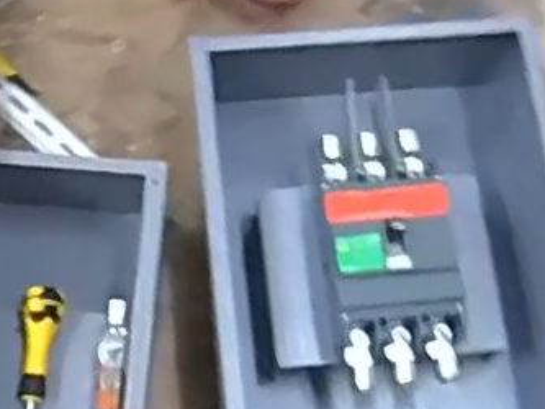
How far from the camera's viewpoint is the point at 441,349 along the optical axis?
0.788 meters

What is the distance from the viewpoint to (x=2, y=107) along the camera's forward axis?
917 millimetres

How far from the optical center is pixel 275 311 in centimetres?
82.2

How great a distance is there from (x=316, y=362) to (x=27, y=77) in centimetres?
41.5

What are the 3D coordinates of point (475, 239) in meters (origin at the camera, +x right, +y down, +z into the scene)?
(0.186, 0.034, 0.888)

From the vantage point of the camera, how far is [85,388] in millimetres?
785

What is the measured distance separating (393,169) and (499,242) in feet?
0.557

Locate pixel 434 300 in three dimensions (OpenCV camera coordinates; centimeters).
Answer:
(13.1, 7.8, 77.2)

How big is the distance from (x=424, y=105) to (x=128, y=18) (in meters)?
0.315

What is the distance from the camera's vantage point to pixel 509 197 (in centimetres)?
94.4

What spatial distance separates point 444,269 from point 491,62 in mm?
217

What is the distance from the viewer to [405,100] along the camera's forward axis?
944 mm

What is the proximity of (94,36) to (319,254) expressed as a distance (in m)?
0.345

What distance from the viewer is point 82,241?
82.8 centimetres

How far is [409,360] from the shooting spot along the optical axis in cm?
78.2

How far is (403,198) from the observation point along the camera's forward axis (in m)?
0.791

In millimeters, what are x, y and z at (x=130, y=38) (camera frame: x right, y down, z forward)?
(-149, -172, 993)
